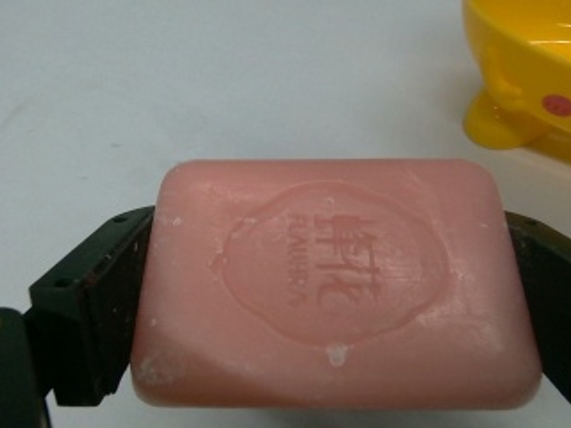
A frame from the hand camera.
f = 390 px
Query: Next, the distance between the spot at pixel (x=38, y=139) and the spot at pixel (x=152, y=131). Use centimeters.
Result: 6.3cm
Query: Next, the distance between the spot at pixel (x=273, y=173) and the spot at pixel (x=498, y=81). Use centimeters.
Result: 10.1cm
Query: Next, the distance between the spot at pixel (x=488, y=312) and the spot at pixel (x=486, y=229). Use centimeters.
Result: 1.7cm
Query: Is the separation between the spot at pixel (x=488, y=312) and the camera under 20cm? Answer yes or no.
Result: yes
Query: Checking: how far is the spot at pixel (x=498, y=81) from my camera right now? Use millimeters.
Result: 136mm
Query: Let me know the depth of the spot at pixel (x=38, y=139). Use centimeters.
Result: 20.3cm
